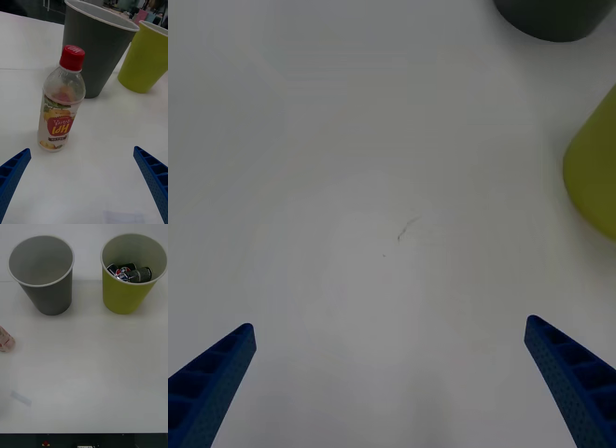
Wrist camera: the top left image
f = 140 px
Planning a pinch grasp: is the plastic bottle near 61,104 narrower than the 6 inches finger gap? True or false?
true
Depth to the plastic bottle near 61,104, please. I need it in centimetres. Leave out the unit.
20.2
